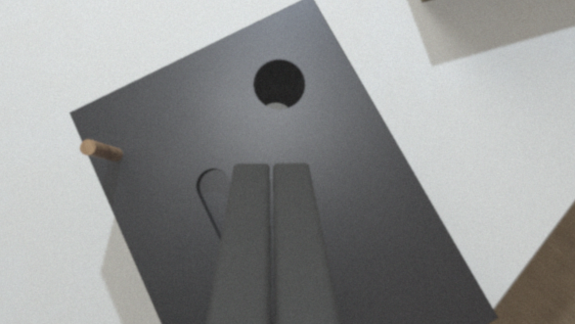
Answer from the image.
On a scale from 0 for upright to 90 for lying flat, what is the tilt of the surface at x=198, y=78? 90 deg
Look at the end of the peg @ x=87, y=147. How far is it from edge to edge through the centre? 0.005 m
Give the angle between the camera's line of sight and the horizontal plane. 85 deg
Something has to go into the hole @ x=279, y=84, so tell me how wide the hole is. 0.021 m
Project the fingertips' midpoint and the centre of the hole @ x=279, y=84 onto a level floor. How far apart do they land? 0.042 m
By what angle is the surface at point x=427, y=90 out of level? 0 deg
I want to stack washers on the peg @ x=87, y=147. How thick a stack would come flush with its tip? 0.024 m
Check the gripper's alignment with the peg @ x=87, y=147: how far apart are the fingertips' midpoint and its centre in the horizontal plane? 0.061 m
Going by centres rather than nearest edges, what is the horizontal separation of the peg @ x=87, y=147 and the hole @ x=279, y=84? 0.068 m
